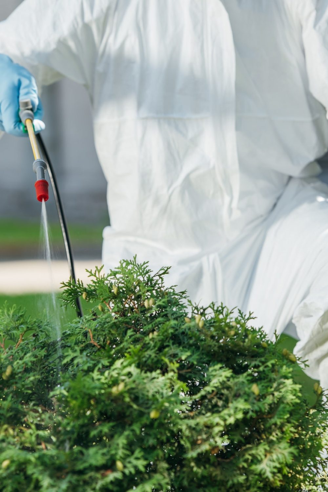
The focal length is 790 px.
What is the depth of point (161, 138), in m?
2.170
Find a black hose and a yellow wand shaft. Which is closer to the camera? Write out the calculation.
Black hose: pixel (61, 217), depth ≈ 164.2 cm
Yellow wand shaft: pixel (33, 139), depth ≈ 144.7 cm
Comparison: 144.7 < 164.2
Closer to the camera: yellow wand shaft
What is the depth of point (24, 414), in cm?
116.2
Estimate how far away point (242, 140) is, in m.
2.151
